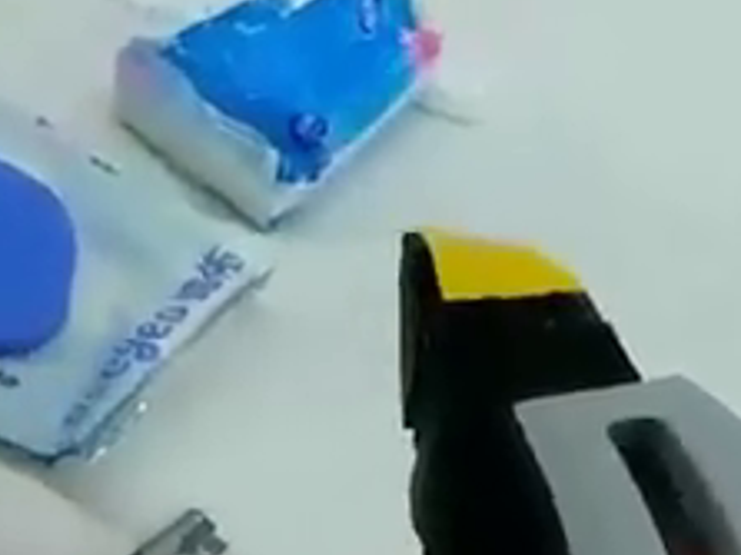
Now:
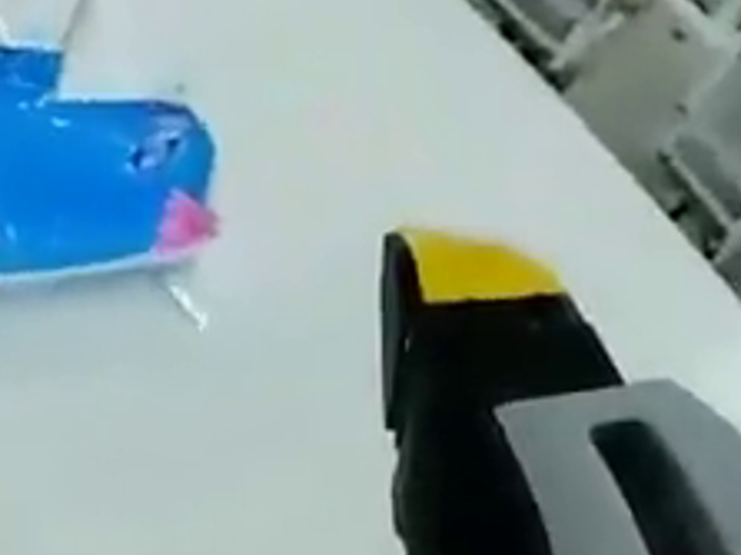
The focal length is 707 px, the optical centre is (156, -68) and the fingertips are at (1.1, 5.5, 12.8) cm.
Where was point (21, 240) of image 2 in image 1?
[341, 117]
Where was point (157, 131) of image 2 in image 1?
out of view
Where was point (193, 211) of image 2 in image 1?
[422, 37]
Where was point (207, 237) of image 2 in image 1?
[437, 56]
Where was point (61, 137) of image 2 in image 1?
[317, 31]
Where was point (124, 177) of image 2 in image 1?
[365, 41]
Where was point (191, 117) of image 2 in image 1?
out of view
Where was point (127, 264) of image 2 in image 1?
[401, 103]
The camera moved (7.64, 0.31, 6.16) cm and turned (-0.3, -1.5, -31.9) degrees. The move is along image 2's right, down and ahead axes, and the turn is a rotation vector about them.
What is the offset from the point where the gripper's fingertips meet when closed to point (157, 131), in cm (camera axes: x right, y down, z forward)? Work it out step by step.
In image 1: out of view, so can't triangulate
Depth by eye ≈ 25.3 cm
Right of the camera ≈ 0.0 cm
Down from the camera ≈ 7.3 cm
From the fingertips = (right, down, depth) - fingertips = (0.0, 7.3, 25.3) - (1.1, 5.5, 12.8) = (-1.1, 1.8, 12.5) cm
Between the fingers? no
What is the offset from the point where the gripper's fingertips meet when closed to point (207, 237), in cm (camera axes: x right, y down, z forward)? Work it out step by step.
In image 1: (437, 56)
Lens distortion: too large to triangulate
Depth by eye ≈ 26.1 cm
Right of the camera ≈ 2.0 cm
Down from the camera ≈ 12.1 cm
From the fingertips = (right, down, depth) - fingertips = (2.0, 12.1, 26.1) - (1.1, 5.5, 12.8) = (0.9, 6.6, 13.3) cm
Between the fingers? no
